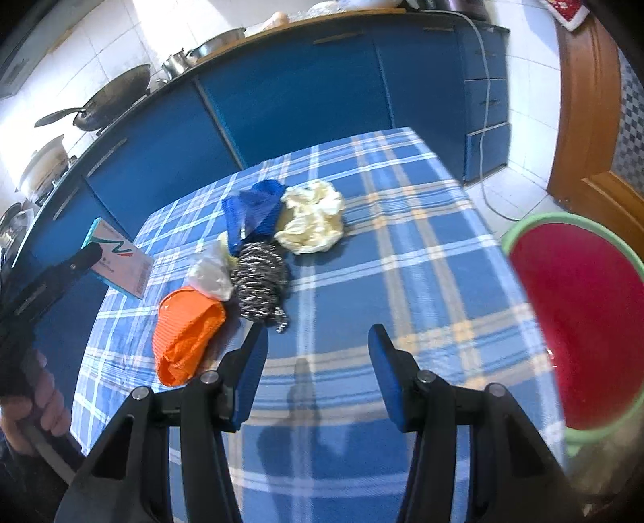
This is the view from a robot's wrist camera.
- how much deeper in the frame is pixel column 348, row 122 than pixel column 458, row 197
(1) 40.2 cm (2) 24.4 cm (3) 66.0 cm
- (1)
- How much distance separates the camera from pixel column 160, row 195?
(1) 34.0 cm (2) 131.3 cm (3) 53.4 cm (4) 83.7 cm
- (3)
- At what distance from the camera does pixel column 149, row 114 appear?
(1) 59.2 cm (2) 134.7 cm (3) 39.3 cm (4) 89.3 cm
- (3)
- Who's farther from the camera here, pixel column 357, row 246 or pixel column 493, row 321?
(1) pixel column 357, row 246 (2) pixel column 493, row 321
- (1)
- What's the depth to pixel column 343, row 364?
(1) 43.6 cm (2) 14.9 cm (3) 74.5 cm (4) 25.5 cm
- (2)
